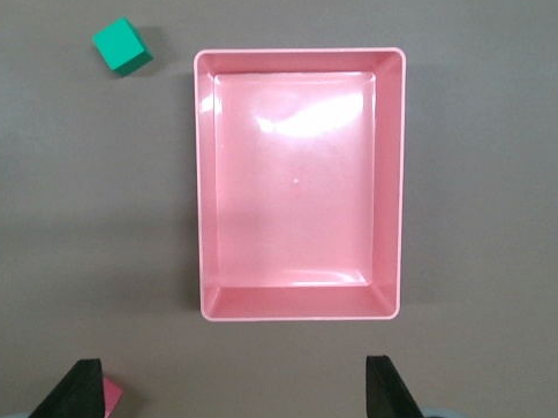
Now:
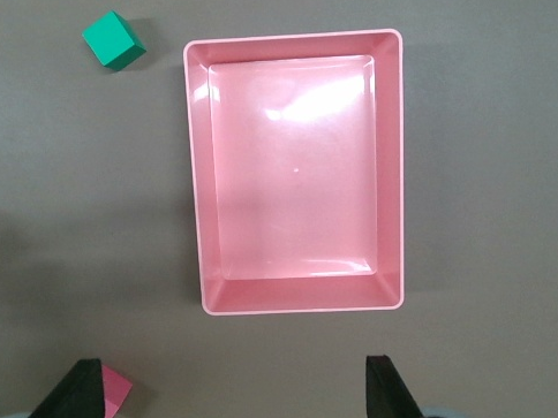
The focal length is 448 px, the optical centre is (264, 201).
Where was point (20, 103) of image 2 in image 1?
[23, 104]
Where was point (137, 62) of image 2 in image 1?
[144, 69]
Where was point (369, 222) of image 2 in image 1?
[366, 234]
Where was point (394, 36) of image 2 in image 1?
[398, 55]
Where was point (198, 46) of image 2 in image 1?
[208, 56]
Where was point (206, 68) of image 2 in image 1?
[213, 77]
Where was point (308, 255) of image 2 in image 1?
[305, 264]
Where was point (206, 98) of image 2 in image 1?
[212, 107]
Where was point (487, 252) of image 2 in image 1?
[477, 267]
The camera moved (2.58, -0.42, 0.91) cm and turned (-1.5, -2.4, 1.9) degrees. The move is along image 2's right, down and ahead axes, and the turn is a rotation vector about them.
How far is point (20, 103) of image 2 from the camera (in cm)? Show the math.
Match in image 1: (23, 104)
Lens distortion: small
Without the rotation = (23, 104) rotated by (1.5, 2.4, -1.9) degrees = (42, 102)
Disparity in x = 42 − 20 = 22 px
Pixels from centre = 42 − 264 = -222 px
Depth = (focal length × move right − pixels from centre × move ahead) / disparity = (448 × 2.58 − (-222) × 0.91) / 22 = (1155.84 − (-202.02)) / 22 = 1357.86 / 22 = 61.7 cm
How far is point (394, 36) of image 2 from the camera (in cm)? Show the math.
Match in image 1: (398, 55)
Lens distortion: small
Without the rotation = (398, 55) rotated by (1.5, 2.4, -1.9) degrees = (415, 35)
Disparity in x = 415 − 394 = 21 px
Pixels from centre = 415 − 264 = 151 px
Depth = (focal length × move right − pixels from centre × move ahead) / disparity = (448 × 2.58 − 151 × 0.91) / 21 = (1155.84 − 137.41) / 21 = 1018.43 / 21 = 48.5 cm
